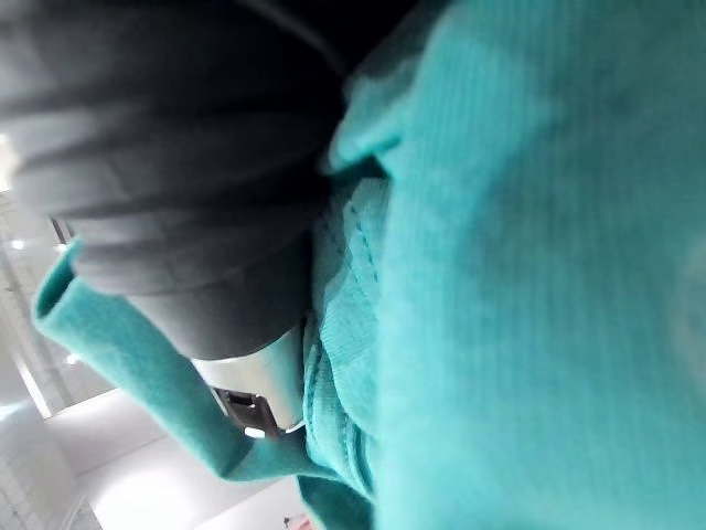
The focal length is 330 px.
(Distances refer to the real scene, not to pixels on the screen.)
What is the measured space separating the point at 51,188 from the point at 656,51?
94 mm

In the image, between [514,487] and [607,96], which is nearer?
[607,96]

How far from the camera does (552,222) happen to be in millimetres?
44

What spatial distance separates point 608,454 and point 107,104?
0.294ft

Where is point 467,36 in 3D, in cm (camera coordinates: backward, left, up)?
(-4.4, -1.6, 3.2)

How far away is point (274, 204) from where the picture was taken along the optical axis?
0.231 ft

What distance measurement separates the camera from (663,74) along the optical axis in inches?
1.56

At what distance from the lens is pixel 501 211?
45mm

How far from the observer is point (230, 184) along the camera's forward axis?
61mm

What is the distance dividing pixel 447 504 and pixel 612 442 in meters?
0.04

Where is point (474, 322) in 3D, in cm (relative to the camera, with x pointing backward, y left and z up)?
(-4.8, -1.9, -0.6)

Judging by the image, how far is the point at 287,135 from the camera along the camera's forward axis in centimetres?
6.3

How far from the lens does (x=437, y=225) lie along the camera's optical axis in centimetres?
4.9

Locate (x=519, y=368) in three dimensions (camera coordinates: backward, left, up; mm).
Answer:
(-47, -25, -13)

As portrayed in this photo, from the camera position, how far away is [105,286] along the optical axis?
0.07 m

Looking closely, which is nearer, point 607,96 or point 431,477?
point 607,96

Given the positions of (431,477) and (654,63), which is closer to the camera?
(654,63)

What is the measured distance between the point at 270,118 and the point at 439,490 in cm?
8.6

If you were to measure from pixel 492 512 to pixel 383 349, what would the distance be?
4.5 cm

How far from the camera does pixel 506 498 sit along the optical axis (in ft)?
0.24

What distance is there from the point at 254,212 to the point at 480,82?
0.04m
